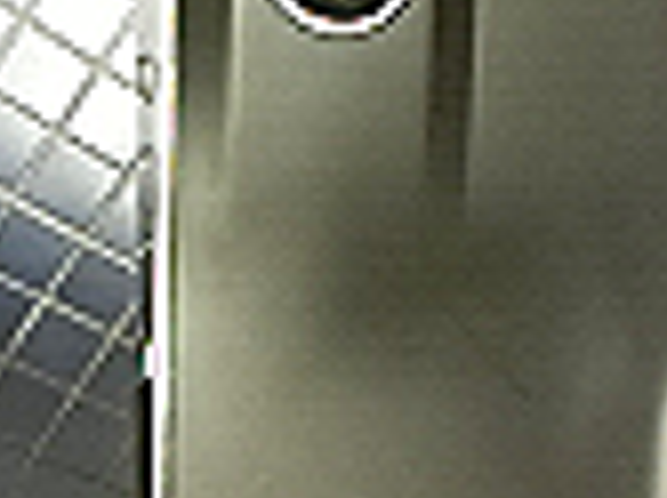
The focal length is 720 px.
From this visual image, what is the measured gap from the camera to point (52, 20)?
498 mm

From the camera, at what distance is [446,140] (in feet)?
0.827

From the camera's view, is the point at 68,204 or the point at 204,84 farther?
the point at 68,204

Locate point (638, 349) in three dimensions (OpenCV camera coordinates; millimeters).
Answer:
(119, 39, 265)

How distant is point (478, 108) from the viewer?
25.5cm

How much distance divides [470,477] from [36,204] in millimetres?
373

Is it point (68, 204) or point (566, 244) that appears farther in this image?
point (68, 204)

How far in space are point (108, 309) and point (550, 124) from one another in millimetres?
375

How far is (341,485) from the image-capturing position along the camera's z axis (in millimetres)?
254

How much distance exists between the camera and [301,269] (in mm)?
248

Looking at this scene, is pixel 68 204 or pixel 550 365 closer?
pixel 550 365

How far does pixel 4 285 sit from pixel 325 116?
1.187 ft

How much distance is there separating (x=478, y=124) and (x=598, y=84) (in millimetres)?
51

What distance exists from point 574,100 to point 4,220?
1.313 ft

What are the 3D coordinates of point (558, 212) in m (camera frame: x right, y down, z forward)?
(0.084, -0.014, 0.261)

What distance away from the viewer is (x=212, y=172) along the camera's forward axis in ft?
0.792

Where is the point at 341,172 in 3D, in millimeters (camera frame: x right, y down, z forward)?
(3, -26, 246)

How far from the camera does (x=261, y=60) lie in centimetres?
23.8

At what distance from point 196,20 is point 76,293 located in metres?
0.339

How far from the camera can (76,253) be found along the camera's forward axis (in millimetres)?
527

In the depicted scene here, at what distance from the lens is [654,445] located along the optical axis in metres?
0.266
